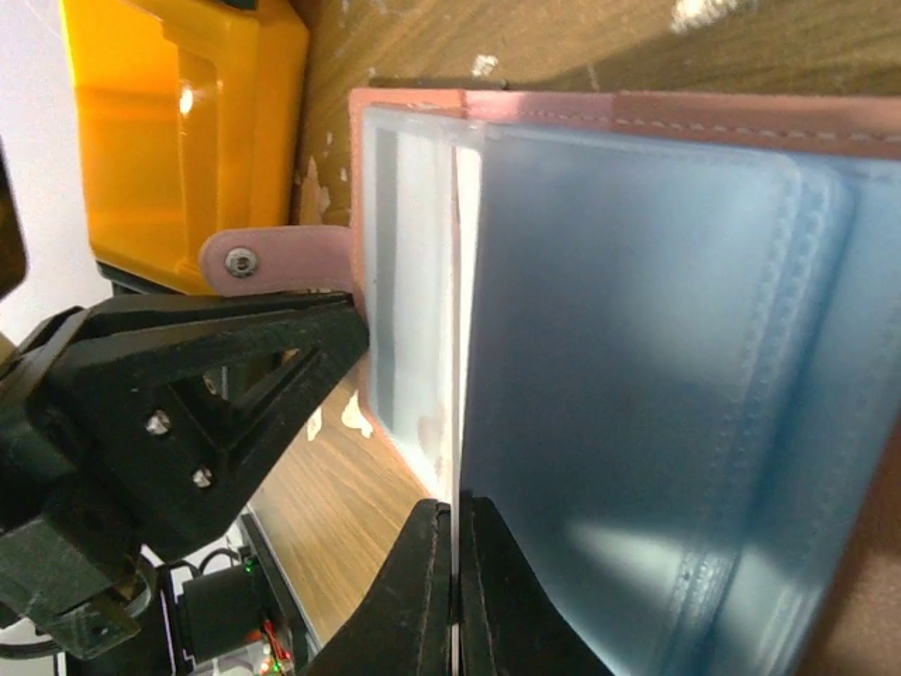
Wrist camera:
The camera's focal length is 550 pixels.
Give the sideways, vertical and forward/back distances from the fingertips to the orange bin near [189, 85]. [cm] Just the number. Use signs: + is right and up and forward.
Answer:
[-8.6, 6.8, 12.3]
